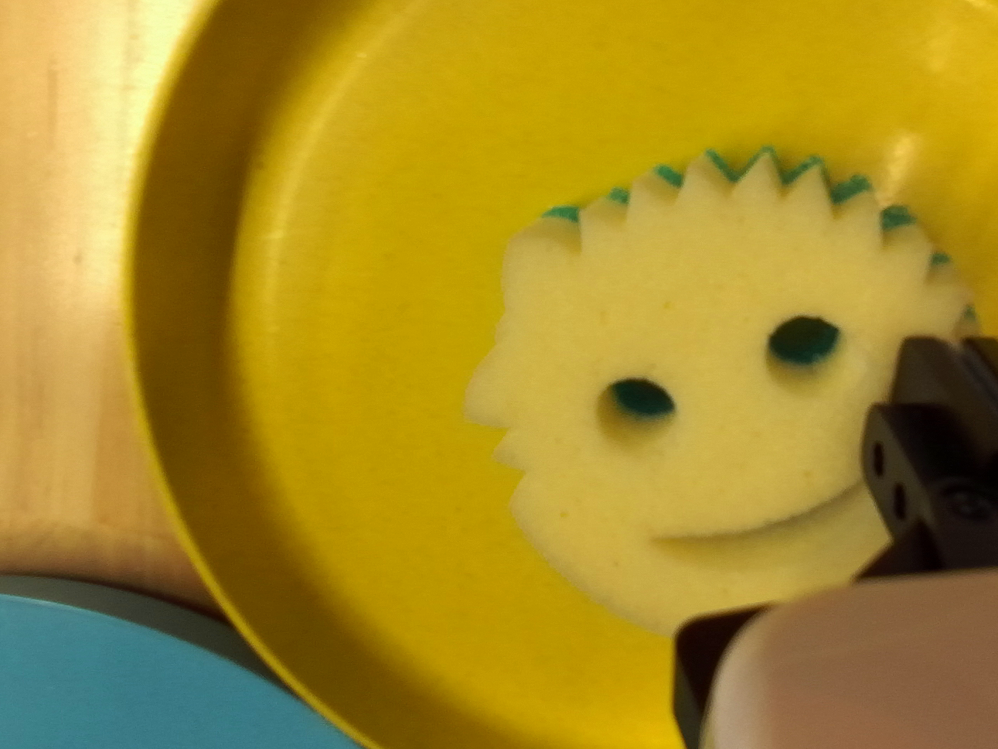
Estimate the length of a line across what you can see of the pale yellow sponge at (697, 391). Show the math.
Actual size ≈ 9.8 cm
Edge pixels: (609, 608), (791, 166)
Size in pixels = √((791 − 609)² + (608 − 166)²) = 478 px
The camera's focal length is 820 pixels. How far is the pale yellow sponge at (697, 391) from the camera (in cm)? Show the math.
Depth = focal length × actual size / size in pixels = 820 × 9.8 / 478 = 16.8 cm
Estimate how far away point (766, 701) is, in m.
0.07
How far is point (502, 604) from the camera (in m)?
0.23
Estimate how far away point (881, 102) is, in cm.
17.6
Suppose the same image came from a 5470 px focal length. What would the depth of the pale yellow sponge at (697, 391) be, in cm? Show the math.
Depth = focal length × actual size / size in pixels = 5470 × 9.8 / 478 = 112.1 cm
